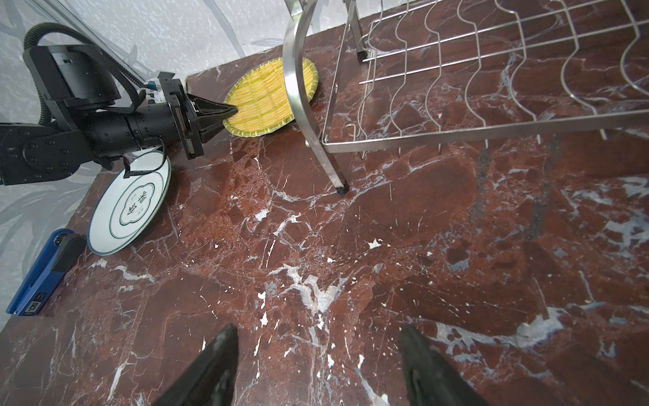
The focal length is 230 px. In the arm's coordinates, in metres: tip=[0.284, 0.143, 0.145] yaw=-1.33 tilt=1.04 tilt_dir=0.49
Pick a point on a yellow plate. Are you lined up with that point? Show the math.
Yellow plate: pixel (258, 95)
Spot straight below the gripper: (374, 339)
Offset right in the image ≈ -0.157 m
Offset up in the image ≈ 0.370 m
Image right, in the arm's axes = (cos(yaw), sin(yaw)) = (cos(-1.33), sin(-1.33)) = (0.238, -0.971)
Image up, in the arm's axes = (-sin(yaw), cos(yaw)) = (0.971, 0.238)
Move = offset right · image right + offset up · image up = -0.157 · (0.238, -0.971) + 0.370 · (0.971, 0.238) = (0.322, 0.241) m
Goal = tip + move = (0.284, 0.143) + (0.322, 0.241) = (0.606, 0.384) m
Distance to move = √(0.322² + 0.241²) = 0.402 m
Lined up (within 0.02 m)? 0.402 ≥ 0.02, so no
